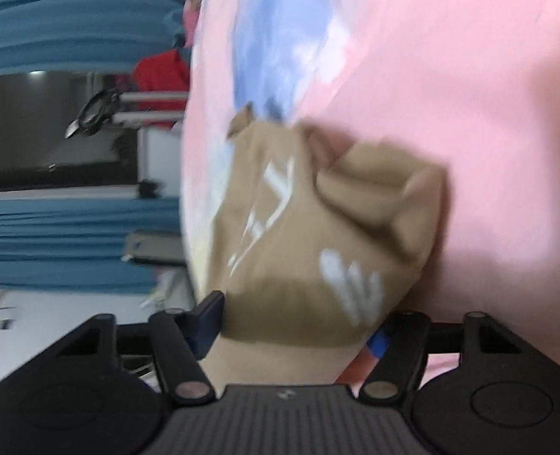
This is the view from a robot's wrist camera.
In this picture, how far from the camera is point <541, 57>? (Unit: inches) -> 2.5 inches
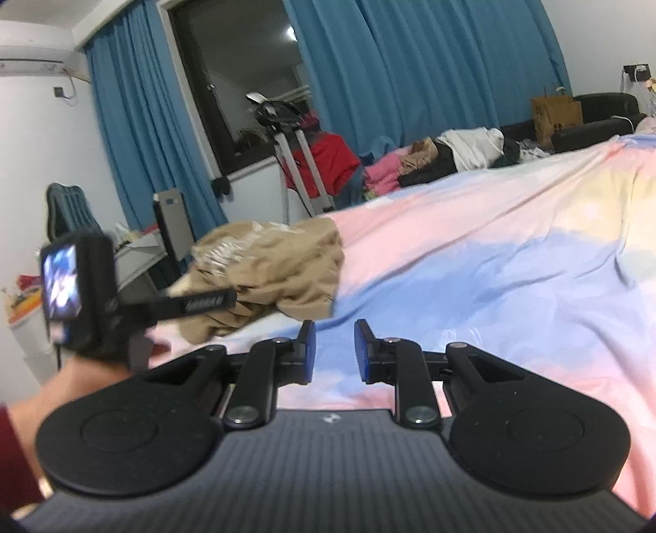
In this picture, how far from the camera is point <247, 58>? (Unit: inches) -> 63.2 inches
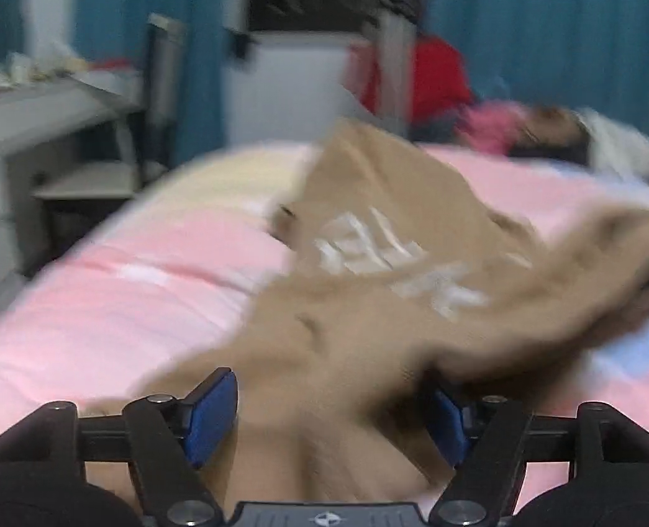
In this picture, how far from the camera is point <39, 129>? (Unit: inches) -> 43.9 inches
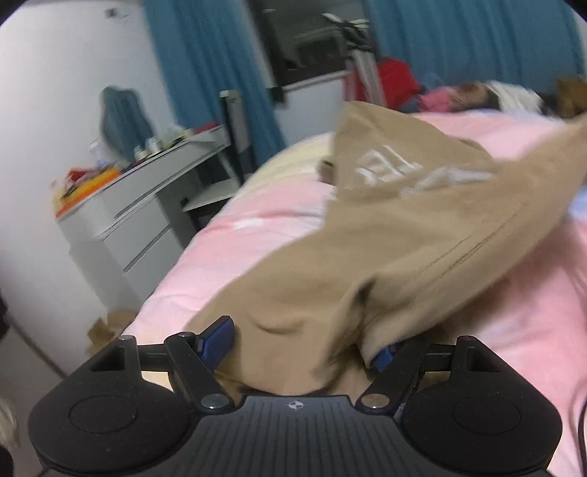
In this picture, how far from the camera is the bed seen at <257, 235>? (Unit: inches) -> 13.4 inches
